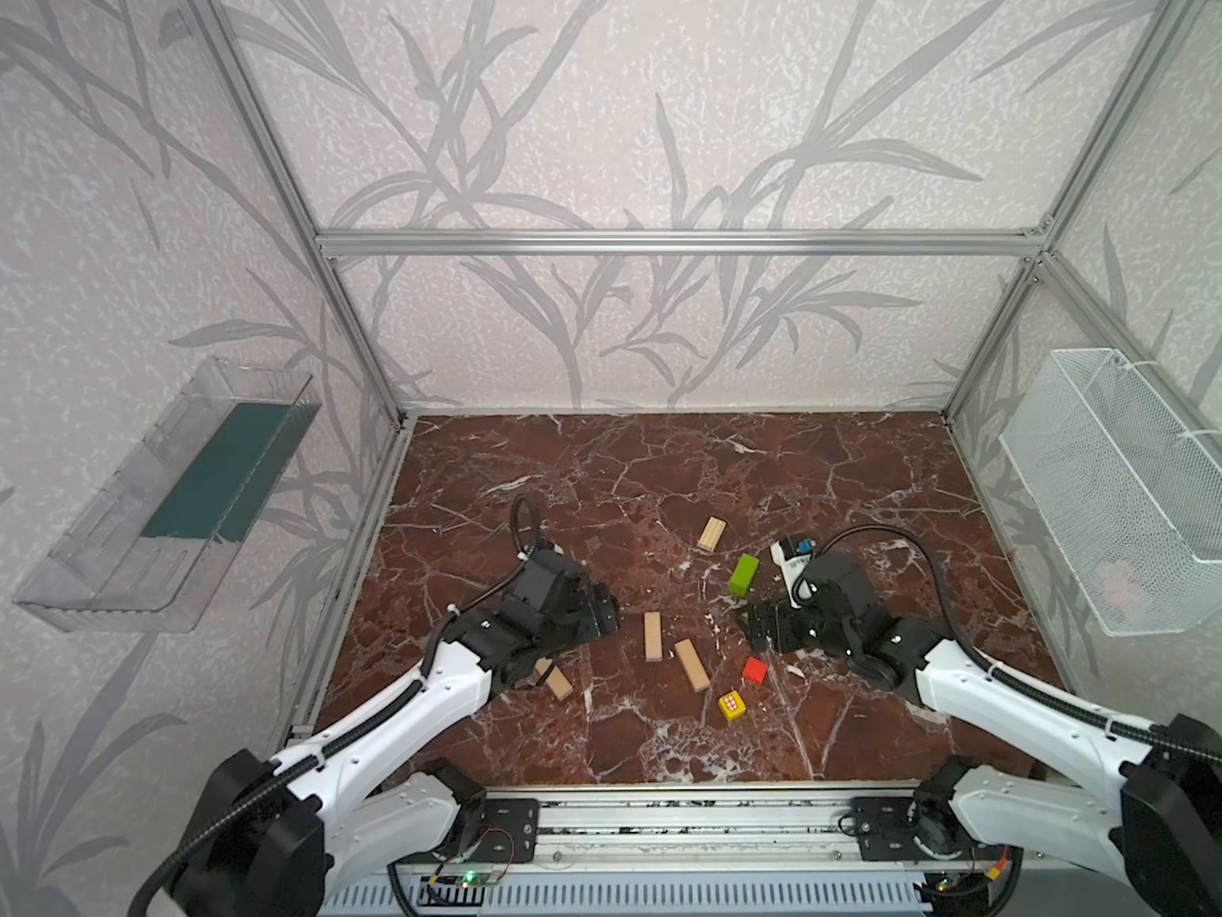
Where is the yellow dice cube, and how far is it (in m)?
(732, 705), 0.840 m
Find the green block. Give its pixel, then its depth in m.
(743, 572), 0.978 m
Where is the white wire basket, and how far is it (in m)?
(1123, 536), 0.808 m
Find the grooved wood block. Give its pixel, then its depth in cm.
(715, 526), 104.6 cm
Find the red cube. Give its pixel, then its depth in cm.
(755, 670), 88.7 cm
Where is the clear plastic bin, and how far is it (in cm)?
(143, 549), 64.8 cm
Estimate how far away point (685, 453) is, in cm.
117.4
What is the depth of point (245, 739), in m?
0.83
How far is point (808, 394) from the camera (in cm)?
126.6
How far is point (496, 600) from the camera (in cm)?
64.8
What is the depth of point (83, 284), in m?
0.59
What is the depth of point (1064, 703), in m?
0.49
